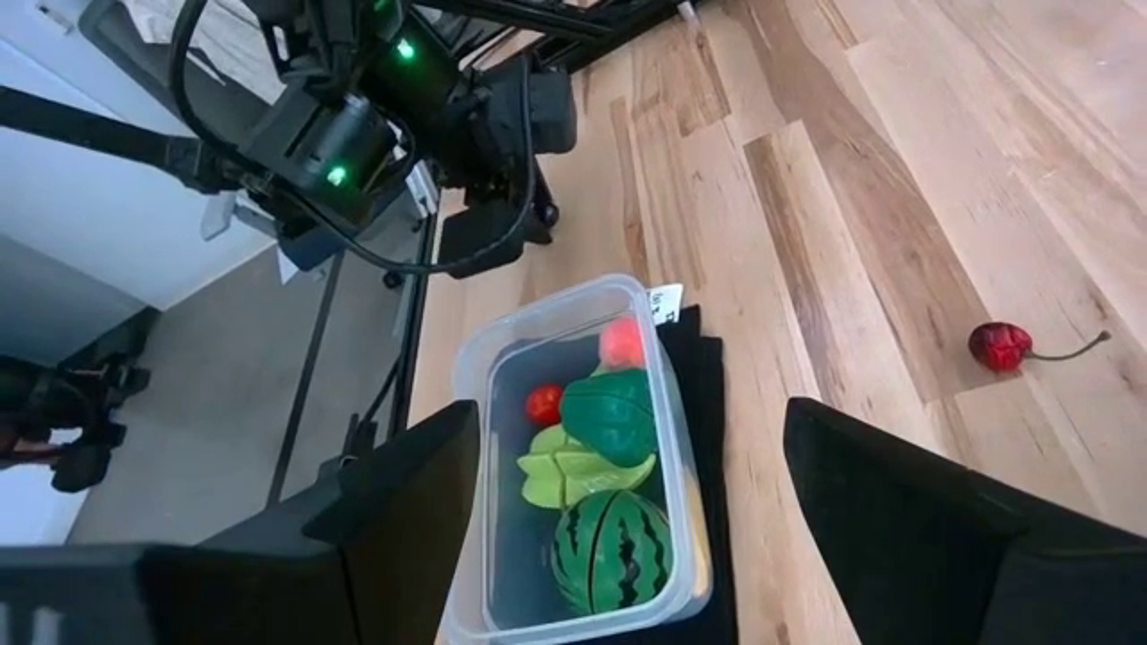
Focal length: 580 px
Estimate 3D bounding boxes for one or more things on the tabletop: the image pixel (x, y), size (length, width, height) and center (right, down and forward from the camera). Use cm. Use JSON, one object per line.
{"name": "red cherry", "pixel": [999, 346], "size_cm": [5.3, 1.9, 1.5], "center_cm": [20.9, 1.0, 25.4]}

